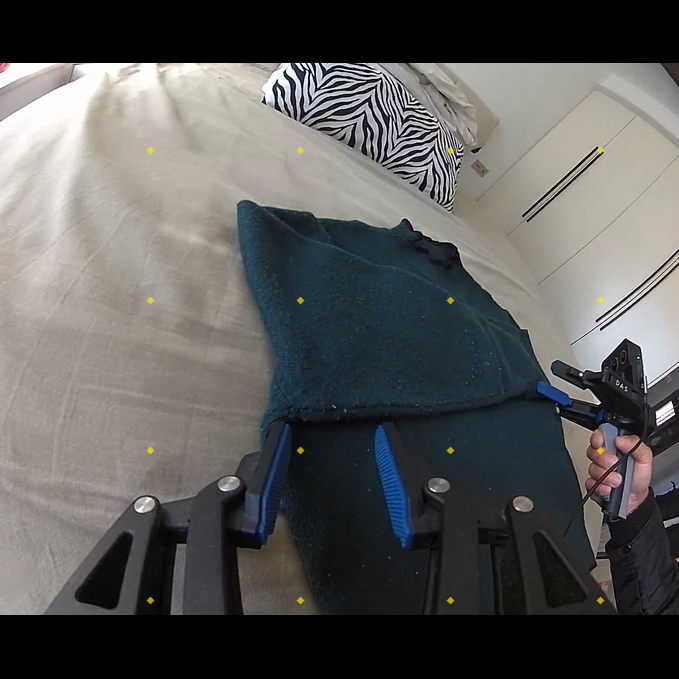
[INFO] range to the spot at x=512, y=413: 270 millimeters
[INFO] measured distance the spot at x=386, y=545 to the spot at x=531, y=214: 2391 millimeters
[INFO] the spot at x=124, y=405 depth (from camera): 86 millimeters
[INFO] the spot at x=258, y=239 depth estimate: 165 millimeters
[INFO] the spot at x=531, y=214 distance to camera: 1716 millimeters
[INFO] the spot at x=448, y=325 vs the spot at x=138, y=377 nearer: The spot at x=138, y=377
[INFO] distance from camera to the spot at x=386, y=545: 115 millimeters
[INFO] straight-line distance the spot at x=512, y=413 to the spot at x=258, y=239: 294 millimeters
